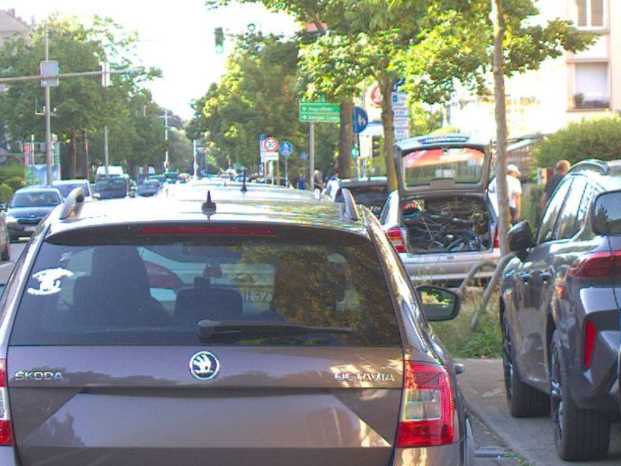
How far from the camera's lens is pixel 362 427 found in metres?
8.16

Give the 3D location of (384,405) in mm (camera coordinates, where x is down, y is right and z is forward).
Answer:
(512, 220, 8131)

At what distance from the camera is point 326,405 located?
8102mm

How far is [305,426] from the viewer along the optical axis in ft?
26.5

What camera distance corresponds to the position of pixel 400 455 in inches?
320

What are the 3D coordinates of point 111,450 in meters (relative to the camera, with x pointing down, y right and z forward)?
(0.64, -0.59, 8.11)

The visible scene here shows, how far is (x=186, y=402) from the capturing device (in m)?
7.85

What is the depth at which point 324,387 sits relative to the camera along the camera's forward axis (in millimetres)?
8074

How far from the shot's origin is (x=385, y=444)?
8.12m

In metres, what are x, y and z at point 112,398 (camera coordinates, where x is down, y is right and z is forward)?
(0.49, -0.58, 8.04)

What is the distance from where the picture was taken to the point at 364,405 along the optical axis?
8.11 metres

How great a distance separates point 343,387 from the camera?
8092mm
